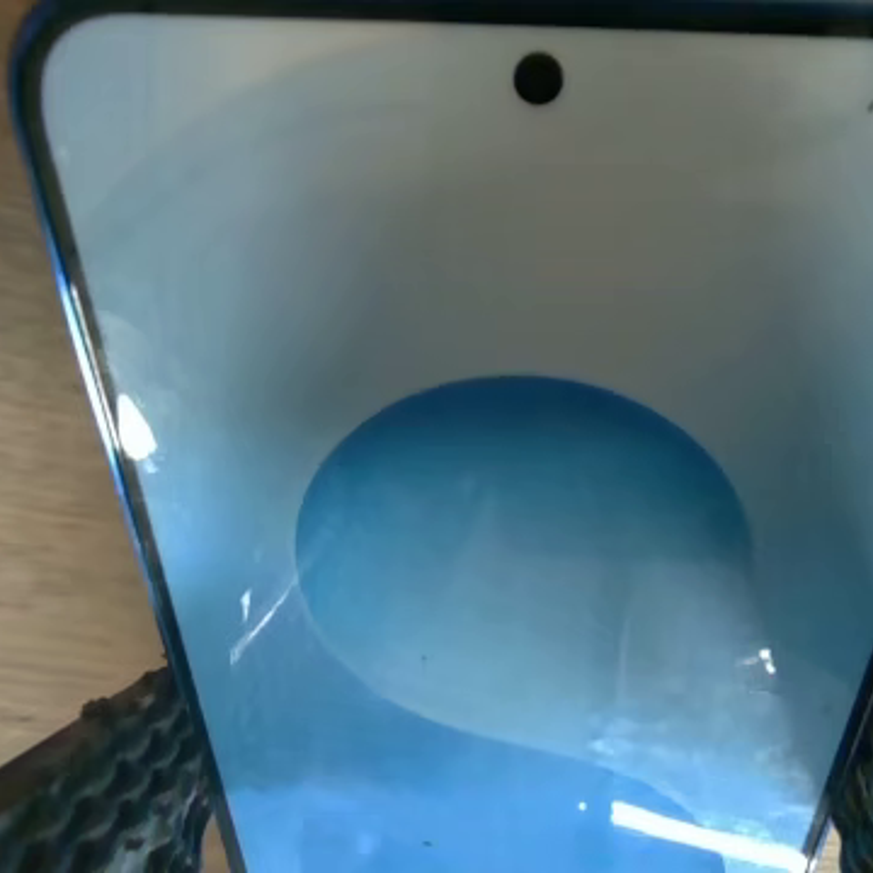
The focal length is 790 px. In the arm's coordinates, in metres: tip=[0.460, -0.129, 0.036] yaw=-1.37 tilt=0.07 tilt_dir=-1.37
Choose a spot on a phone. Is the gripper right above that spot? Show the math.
Phone: at (544, 277)
Going straight down, the gripper lands at: (530, 718)
Gap right in the picture ≈ 0.000 m
Gap up in the picture ≈ 0.056 m
Picture right, in the arm's axes = (cos(yaw), sin(yaw)) = (cos(-1.37), sin(-1.37)) = (0.199, -0.980)
Picture up, in the arm's axes = (-sin(yaw), cos(yaw)) = (0.980, 0.199)
Move = gap right × picture right + gap up × picture up = 0.000 × (0.199, -0.980) + 0.056 × (0.980, 0.199) = (0.055, 0.011) m
Goal = tip + move = (0.460, -0.129) + (0.055, 0.011) = (0.515, -0.118) m
Length of the move = √(0.055² + 0.011²) = 0.056 m
Lined up (within 0.02 m)? 0.056 ≥ 0.02, so no
